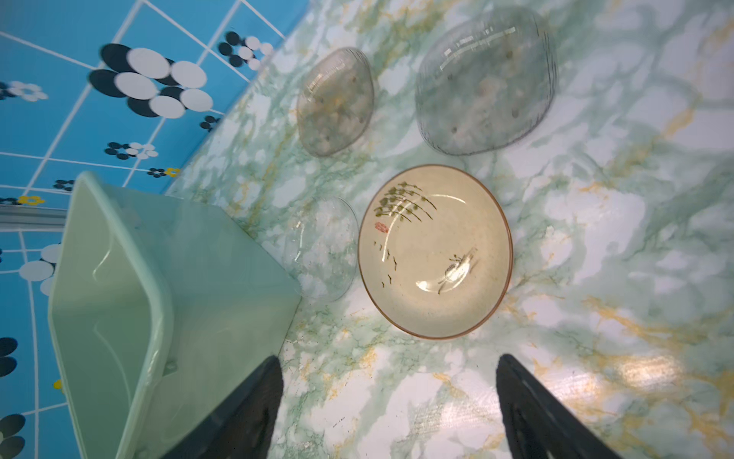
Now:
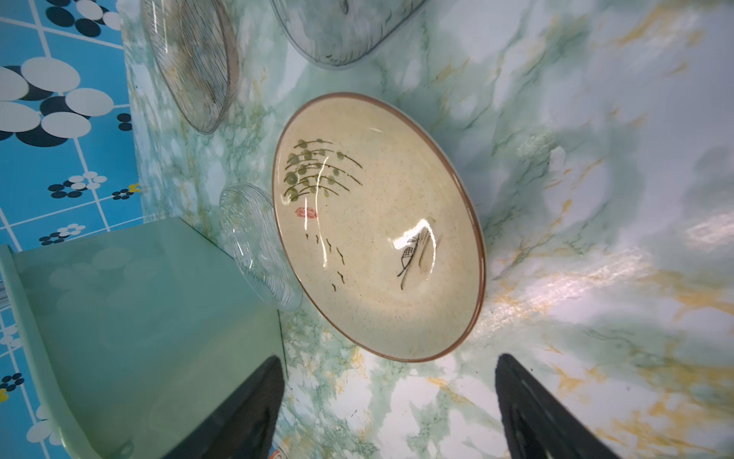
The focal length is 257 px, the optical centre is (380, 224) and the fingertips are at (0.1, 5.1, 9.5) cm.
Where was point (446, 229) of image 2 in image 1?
[484, 255]
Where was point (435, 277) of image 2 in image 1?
[466, 286]
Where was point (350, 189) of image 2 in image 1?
[422, 220]
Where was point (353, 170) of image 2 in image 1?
[429, 209]
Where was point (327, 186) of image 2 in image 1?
[404, 214]
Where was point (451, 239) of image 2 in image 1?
[486, 262]
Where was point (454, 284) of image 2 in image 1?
[481, 290]
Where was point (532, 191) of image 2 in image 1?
[535, 245]
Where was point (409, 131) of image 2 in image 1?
[486, 197]
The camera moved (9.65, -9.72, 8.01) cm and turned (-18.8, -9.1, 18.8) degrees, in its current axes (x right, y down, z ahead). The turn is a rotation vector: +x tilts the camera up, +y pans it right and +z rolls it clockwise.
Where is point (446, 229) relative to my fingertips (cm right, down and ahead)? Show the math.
Match in image 1: (484, 255)
Lens distortion: small
Without the rotation = (484, 255) rotated by (18.8, 9.1, -18.8) degrees = (530, 123)
Disparity in y = 123 - 229 = -106 px
Pixels from centre = 123 - 224 = -101 px
Depth = (focal length × move down - pixels from centre × move ahead) / disparity = (257 × (-9.72) - (-101) × 8.01) / (-106) = (-2498.04 - (-809.01)) / (-106) = -1689.03 / (-106) = 15.9 cm
Right of the camera = (x - centre x) × depth / focal length = (446 - 380) × 15.9 / 257 = 4.1 cm
Down from the camera = (y - centre y) × depth / focal length = (229 - 224) × 15.9 / 257 = 0.3 cm
From the fingertips = (right, down, depth) - fingertips = (4.1, 0.3, 15.9) - (0.1, 5.1, 9.5) = (4.0, -4.8, 6.4) cm
Between the fingers? no
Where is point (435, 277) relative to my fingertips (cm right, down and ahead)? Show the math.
Match in image 1: (466, 286)
Lens distortion: small
Without the rotation = (466, 286) rotated by (18.8, 9.1, -18.8) degrees = (516, 163)
Disparity in y = 163 - 277 = -114 px
Pixels from centre = 163 - 224 = -61 px
Depth = (focal length × move down - pixels from centre × move ahead) / disparity = (257 × (-9.72) - (-61) × 8.01) / (-114) = (-2498.04 - (-488.61)) / (-114) = -2009.43 / (-114) = 17.6 cm
Right of the camera ≈ 3.7 cm
Down from the camera ≈ 3.4 cm
From the fingertips = (right, down, depth) - fingertips = (3.7, 3.4, 17.6) - (0.1, 5.1, 9.5) = (3.6, -1.7, 8.1) cm
Between the fingers? no
